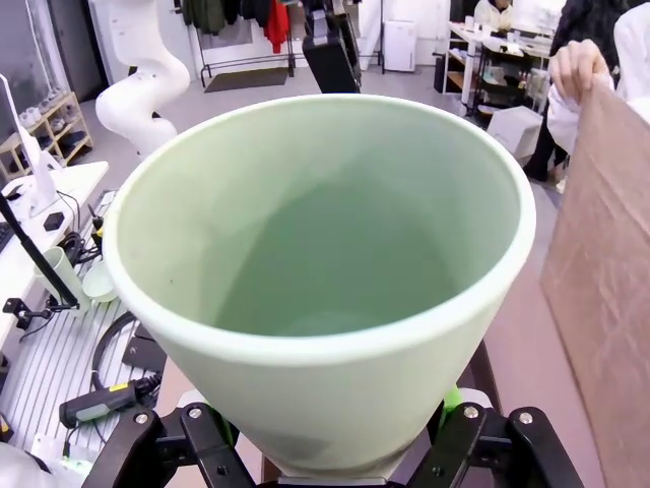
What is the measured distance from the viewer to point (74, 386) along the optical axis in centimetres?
59.3

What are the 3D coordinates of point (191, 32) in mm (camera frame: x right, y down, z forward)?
(-1525, -2430, 3380)

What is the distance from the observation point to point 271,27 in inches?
127.18

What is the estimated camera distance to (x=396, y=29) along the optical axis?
10.799ft

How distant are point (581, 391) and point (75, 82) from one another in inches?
226.86

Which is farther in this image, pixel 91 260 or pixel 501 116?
pixel 501 116

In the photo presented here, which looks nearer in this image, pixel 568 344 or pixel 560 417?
pixel 560 417

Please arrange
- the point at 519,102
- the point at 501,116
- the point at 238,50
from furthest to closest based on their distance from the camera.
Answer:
the point at 238,50, the point at 519,102, the point at 501,116

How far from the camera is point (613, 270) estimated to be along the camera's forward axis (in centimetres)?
33.7

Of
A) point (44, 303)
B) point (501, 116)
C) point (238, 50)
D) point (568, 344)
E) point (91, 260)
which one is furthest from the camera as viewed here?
point (238, 50)

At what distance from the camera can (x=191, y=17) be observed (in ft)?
10.36

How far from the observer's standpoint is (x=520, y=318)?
1.647ft

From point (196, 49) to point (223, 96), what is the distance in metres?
0.84

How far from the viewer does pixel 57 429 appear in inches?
20.55

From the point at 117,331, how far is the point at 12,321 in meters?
0.32

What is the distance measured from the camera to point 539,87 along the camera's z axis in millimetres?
2590

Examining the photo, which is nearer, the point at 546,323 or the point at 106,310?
the point at 546,323

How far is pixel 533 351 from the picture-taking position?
46.3 cm

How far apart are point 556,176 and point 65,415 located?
2746 millimetres

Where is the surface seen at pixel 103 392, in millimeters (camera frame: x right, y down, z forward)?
(-406, 253, 541)

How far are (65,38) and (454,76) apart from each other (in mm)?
4748

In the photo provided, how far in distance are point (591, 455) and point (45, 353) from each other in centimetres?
104.3

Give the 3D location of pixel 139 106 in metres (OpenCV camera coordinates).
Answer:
(-0.429, -0.329, 0.713)
